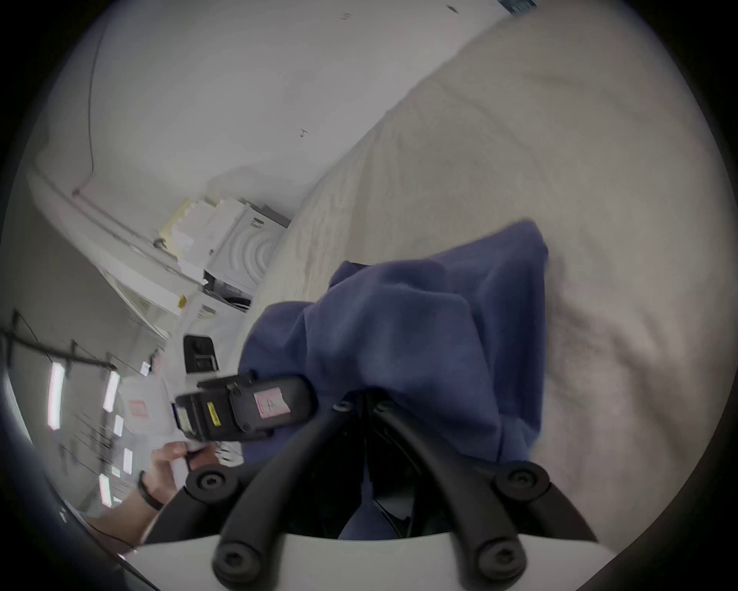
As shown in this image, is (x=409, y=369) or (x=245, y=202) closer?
(x=409, y=369)

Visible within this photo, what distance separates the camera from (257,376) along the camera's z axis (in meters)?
0.150

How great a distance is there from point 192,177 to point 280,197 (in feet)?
2.601

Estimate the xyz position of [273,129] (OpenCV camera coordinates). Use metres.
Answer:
(-0.522, -0.912, 0.893)

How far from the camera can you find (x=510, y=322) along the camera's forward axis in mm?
85

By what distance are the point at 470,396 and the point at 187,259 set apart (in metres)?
1.359

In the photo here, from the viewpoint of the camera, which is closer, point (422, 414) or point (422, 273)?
point (422, 414)

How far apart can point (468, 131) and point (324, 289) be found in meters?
0.252

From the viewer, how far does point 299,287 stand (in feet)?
1.225

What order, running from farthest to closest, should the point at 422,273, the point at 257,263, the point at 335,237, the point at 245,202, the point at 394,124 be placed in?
the point at 245,202
the point at 257,263
the point at 394,124
the point at 335,237
the point at 422,273

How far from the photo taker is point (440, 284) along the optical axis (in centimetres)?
11.3

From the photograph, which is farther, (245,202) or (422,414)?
(245,202)

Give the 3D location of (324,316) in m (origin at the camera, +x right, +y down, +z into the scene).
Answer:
(-0.026, 0.012, 0.125)

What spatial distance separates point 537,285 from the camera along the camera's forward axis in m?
0.081

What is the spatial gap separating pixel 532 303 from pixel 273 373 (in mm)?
171

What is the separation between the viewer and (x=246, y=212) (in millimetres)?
1209

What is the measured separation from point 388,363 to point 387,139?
0.464 m

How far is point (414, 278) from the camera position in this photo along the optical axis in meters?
0.112

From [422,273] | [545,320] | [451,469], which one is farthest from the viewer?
[422,273]

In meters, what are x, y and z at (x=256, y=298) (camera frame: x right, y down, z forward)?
(-0.483, 0.008, 0.855)

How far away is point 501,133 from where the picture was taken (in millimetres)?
131

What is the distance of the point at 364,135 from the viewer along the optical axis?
2.781ft

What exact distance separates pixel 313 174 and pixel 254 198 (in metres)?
0.520
